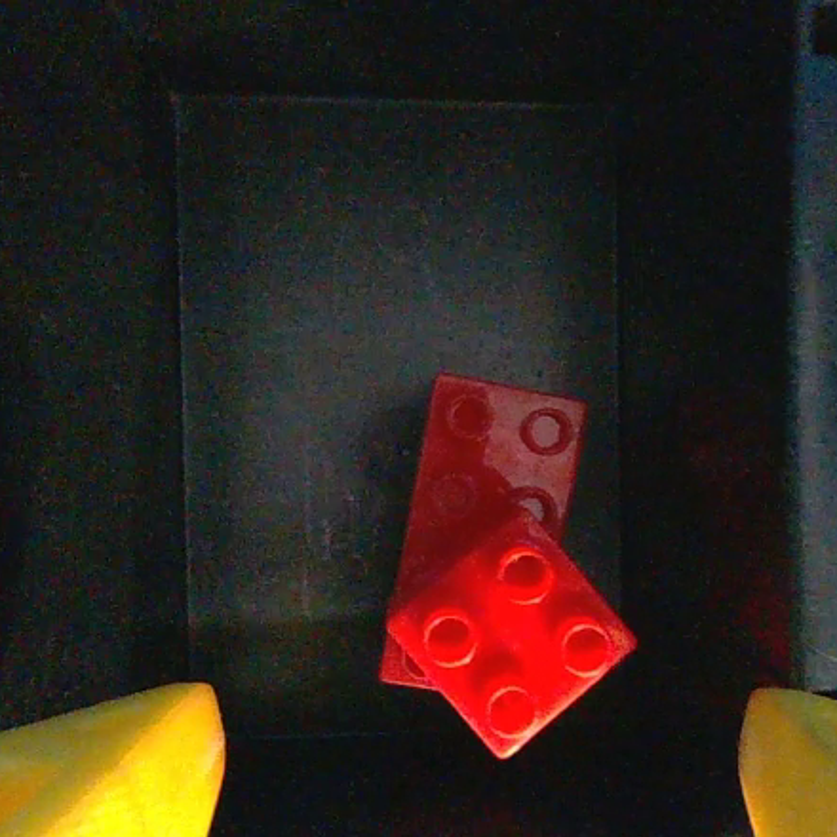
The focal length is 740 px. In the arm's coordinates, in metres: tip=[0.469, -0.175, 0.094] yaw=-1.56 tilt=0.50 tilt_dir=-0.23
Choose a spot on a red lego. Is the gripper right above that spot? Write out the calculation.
Red lego: pixel (514, 636)
Spot straight below the gripper: (458, 664)
Error right in the picture ~ 0.009 m
Error up in the picture ~ 0.004 m
Picture right, in the arm's axes = (cos(yaw), sin(yaw)) = (cos(-1.56), sin(-1.56)) = (0.011, -1.000)
Picture up, in the arm's axes = (-sin(yaw), cos(yaw)) = (1.000, 0.011)
Move = error right * picture right + error up * picture up = 0.009 * (0.011, -1.000) + 0.004 * (1.000, 0.011) = (0.004, -0.009) m
New position = tip + move = (0.469, -0.175) + (0.004, -0.009) = (0.473, -0.184) m
Distance to move = sqrt(0.004**2 + (-0.009)**2) = 0.010 m
Lined up (within 0.02 m)? 0.010 < 0.02, so yes
